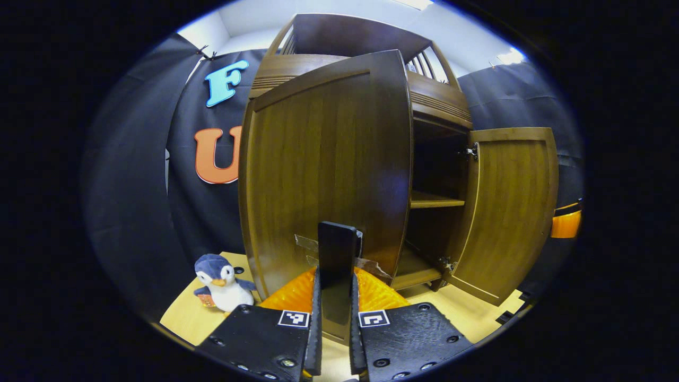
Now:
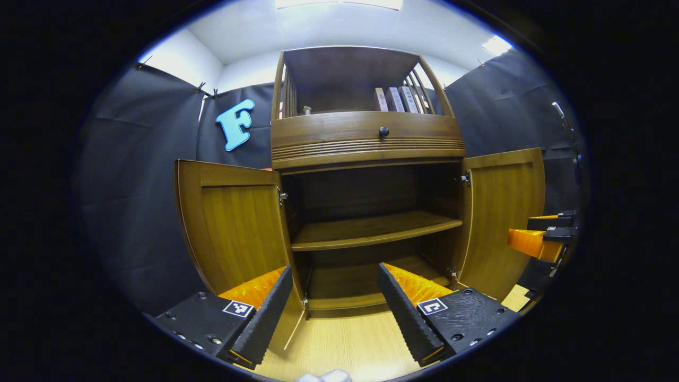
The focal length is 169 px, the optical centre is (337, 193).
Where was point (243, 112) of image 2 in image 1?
[234, 71]
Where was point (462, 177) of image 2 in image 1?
[468, 150]
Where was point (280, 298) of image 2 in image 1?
on the gripper
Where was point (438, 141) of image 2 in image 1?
[446, 106]
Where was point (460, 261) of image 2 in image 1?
[458, 249]
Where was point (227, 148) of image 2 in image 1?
[208, 104]
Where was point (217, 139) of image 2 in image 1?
[200, 96]
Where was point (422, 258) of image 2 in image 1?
[406, 247]
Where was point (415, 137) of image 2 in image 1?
[423, 95]
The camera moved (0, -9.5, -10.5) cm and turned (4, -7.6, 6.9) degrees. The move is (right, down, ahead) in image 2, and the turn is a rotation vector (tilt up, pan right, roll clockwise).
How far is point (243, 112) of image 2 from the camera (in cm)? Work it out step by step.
Match in image 1: (234, 71)
Lens distortion: too large to triangulate
Depth ≈ 75.4 cm
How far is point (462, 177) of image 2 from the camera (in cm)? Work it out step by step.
Match in image 1: (468, 150)
Lens distortion: too large to triangulate
Depth ≈ 39.7 cm
